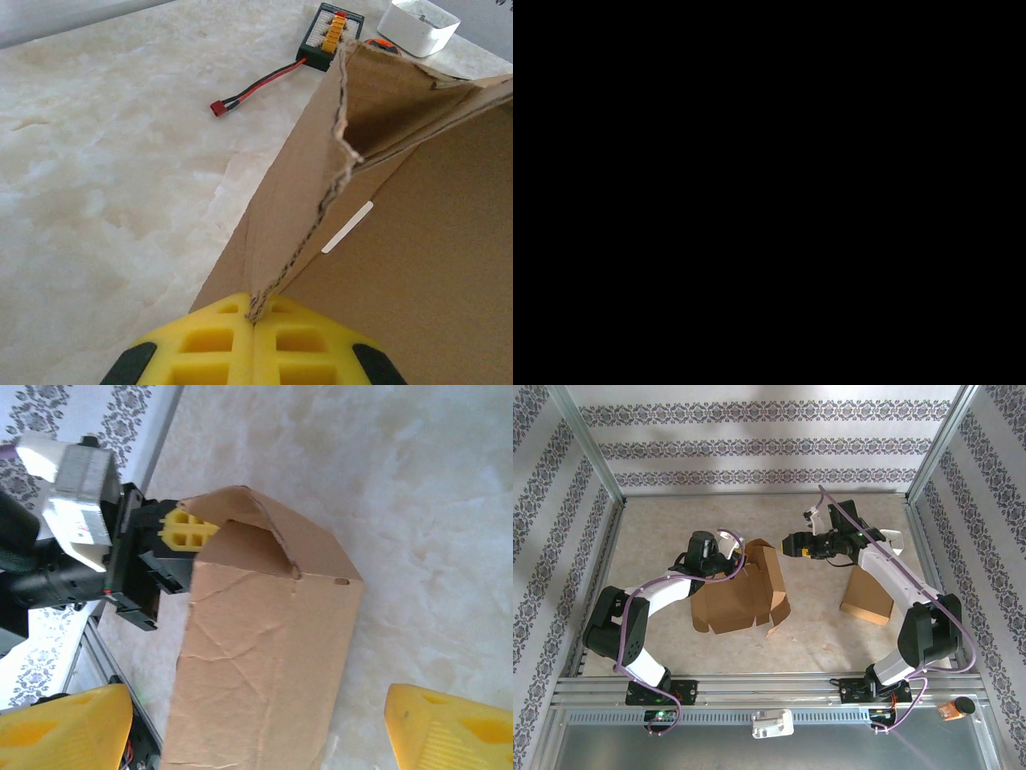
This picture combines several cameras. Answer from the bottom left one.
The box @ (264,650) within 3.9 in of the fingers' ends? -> Yep.
